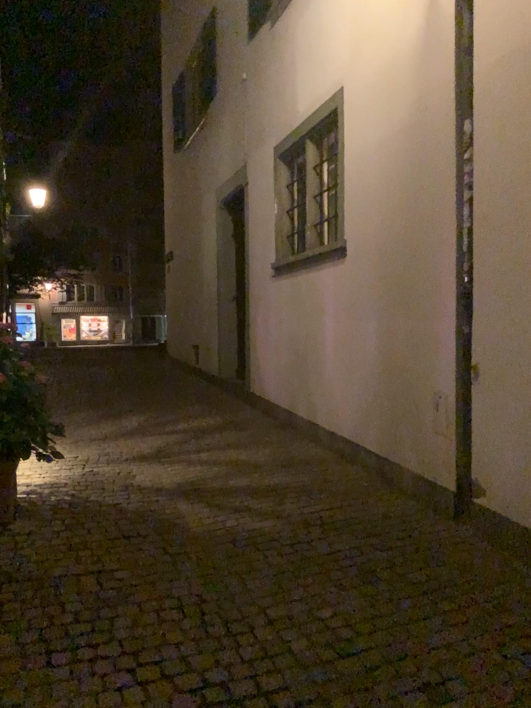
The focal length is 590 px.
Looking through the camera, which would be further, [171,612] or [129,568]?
[129,568]

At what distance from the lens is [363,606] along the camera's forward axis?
278cm

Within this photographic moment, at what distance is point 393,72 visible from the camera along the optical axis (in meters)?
4.29

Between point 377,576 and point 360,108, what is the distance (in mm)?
3602

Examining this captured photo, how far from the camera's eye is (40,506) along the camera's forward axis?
397 centimetres

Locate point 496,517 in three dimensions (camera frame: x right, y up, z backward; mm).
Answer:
(1317, -934, -3396)

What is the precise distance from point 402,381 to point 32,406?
2576mm

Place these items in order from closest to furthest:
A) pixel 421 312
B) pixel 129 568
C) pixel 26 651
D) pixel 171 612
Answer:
pixel 26 651
pixel 171 612
pixel 129 568
pixel 421 312

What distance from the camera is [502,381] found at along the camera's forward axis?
3.33 metres

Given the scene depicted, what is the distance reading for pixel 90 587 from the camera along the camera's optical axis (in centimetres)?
295

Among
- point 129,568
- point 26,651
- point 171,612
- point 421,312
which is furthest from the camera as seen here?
point 421,312

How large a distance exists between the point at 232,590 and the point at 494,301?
2128mm

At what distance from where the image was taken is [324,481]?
4565 mm

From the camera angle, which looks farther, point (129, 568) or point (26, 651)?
point (129, 568)

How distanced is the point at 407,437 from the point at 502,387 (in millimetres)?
1083

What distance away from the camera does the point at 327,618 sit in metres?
2.70

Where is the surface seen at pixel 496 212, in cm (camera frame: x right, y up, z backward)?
(130, 80, -332)

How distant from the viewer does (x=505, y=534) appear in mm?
3307

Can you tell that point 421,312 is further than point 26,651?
Yes

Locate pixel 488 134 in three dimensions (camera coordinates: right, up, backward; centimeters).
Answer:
(125, 123, -331)

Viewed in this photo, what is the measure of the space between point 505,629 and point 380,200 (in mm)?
3086

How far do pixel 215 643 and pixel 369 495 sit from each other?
1946 mm

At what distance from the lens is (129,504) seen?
4.12 metres
